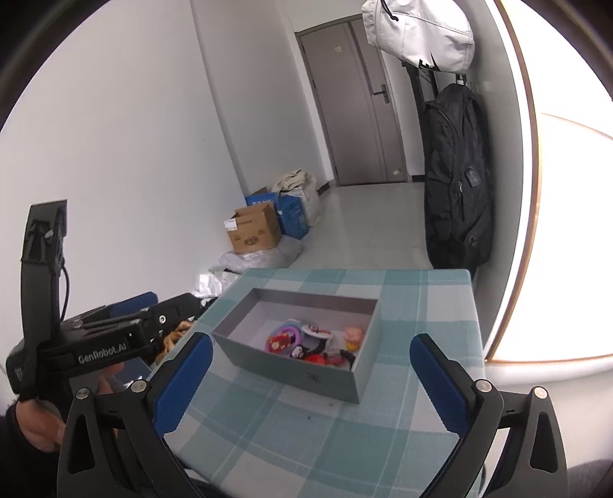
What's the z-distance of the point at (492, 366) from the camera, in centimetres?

roughly 43.4 cm

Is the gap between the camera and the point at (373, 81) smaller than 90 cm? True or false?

false

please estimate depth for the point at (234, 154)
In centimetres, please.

roughly 136.7 cm

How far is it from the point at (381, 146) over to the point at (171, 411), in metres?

roughly 2.584 m

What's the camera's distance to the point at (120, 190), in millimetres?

roughly 741 mm

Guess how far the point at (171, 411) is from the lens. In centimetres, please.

roughly 5.8 cm

